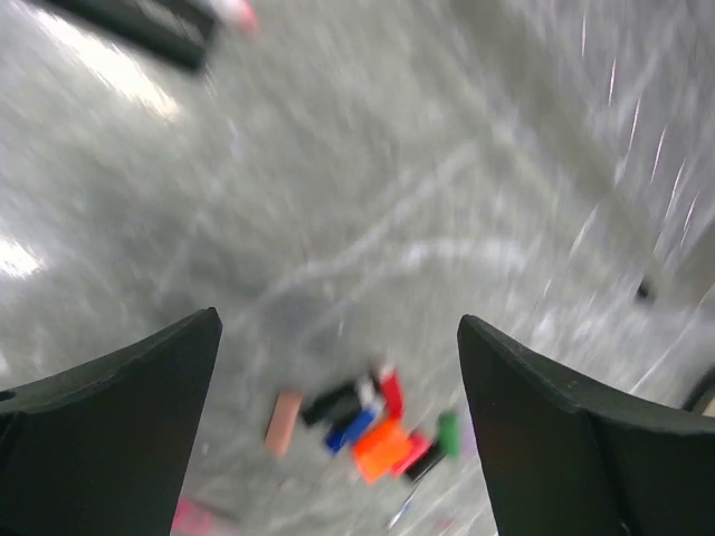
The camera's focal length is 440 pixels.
How much distance separates the camera from the spot at (671, 218), in cm? Just the number.
36.8
How far is the spot at (168, 380) to the spot at (231, 426), in cm? Just the number.
11.9
Compared to the spot at (596, 415), how much farther from the lens is the spot at (231, 426), in cm? Just the number.
15.1
Please determine how far apart the spot at (453, 355) and the spot at (671, 218) are. [cm] Just the number.
24.6
Work out which of the spot at (168, 380) and the spot at (378, 139) is closer to the camera.
spot at (168, 380)
The spot at (708, 208) — depth, in cm? Just the number.
39.5
If I'm looking through this camera, how far away is the spot at (453, 355), in cm? Just the number.
28.0
The spot at (708, 208) and the spot at (596, 415): distance, in cm? Just the number.
44.1
